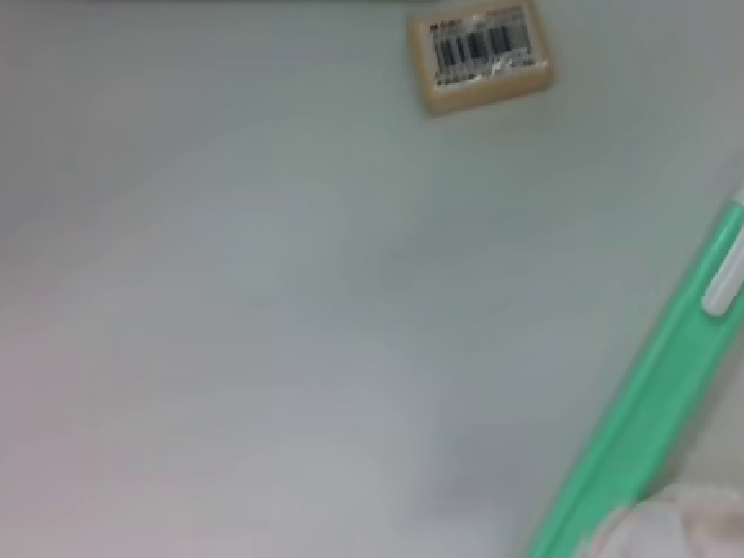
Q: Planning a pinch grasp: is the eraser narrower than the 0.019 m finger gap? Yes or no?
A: no
